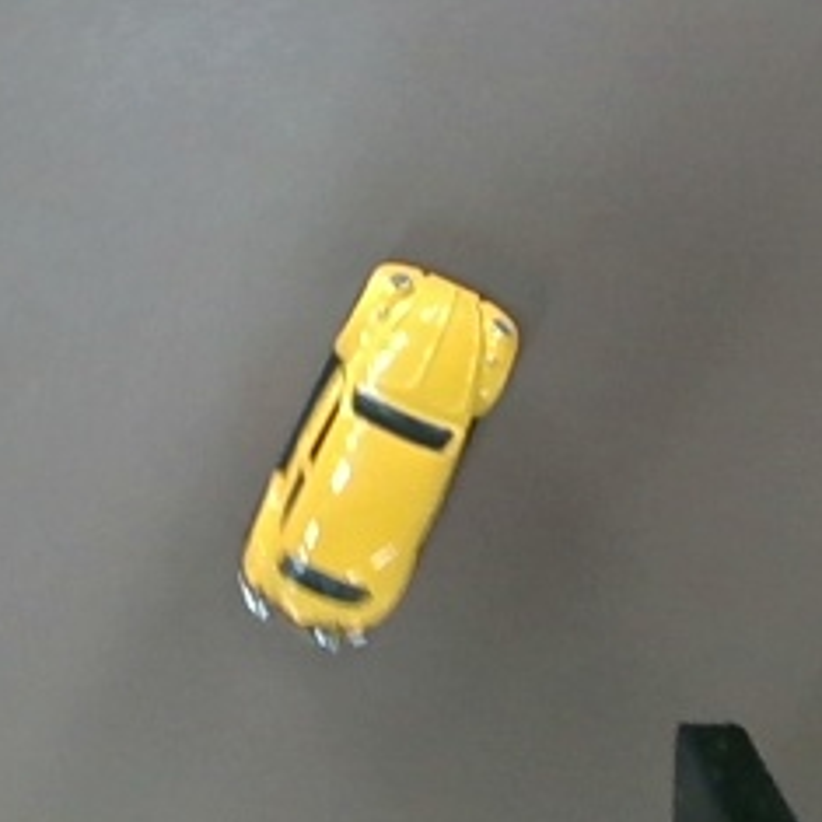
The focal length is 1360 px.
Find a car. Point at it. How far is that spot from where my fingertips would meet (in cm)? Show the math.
Where the fingertips would meet: at (279, 748), depth ≈ 16.4 cm
Car: at (417, 362), depth ≈ 36.7 cm
Ahead = object depth − fingertip depth = 36.7 − 16.4 = 20.3 cm
Right of the fingertips ≈ 2.5 cm
Down from the fingertips ≈ -2.8 cm
Distance = √(ahead² + right² + down²) = √(20.3² + 2.5² + (-2.8)²) = 20.6 cm
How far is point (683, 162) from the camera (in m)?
0.389
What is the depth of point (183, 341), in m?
0.392
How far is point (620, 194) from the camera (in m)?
0.389
